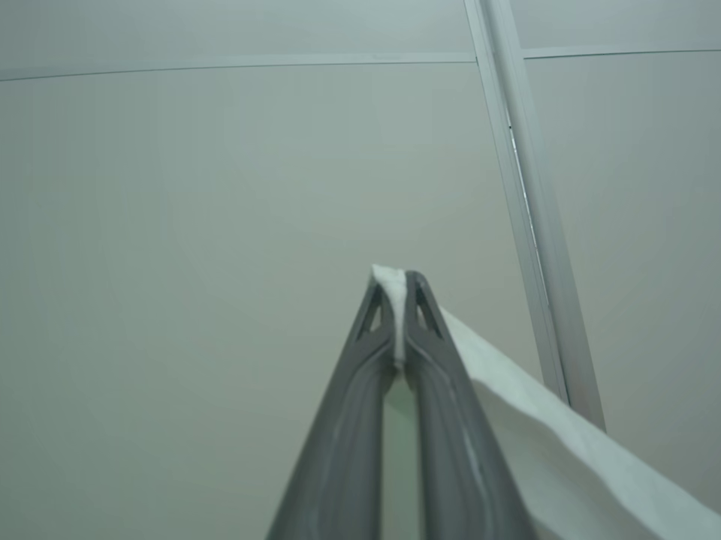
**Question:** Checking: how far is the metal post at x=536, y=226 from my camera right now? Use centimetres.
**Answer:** 49.3 cm

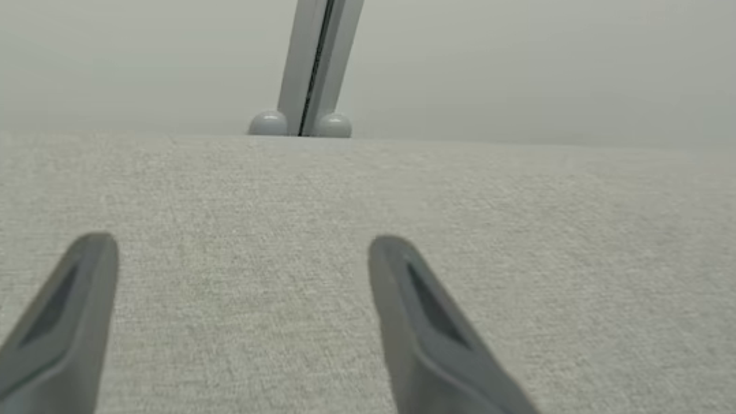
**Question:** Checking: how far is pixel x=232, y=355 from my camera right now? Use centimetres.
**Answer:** 20.9 cm

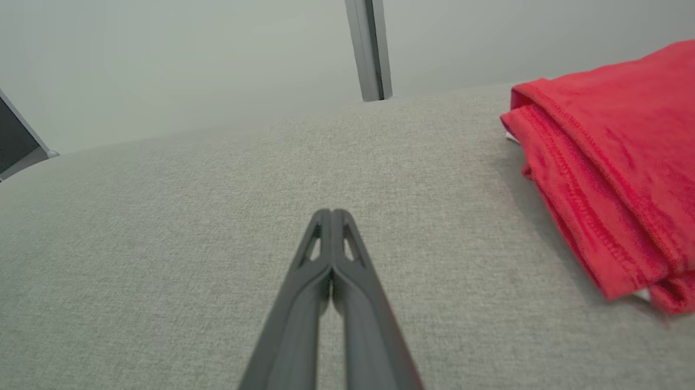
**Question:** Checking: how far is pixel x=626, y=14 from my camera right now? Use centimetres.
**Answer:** 52.9 cm

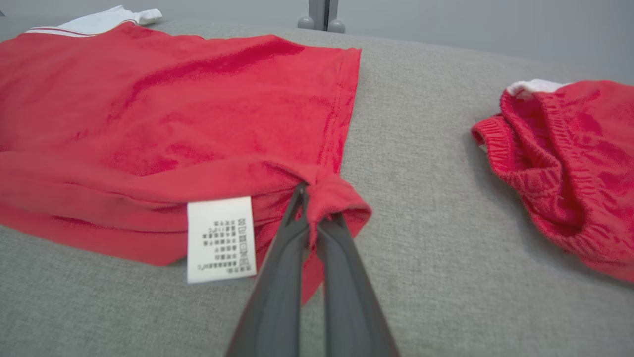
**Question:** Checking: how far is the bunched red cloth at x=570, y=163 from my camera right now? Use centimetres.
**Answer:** 14.0 cm

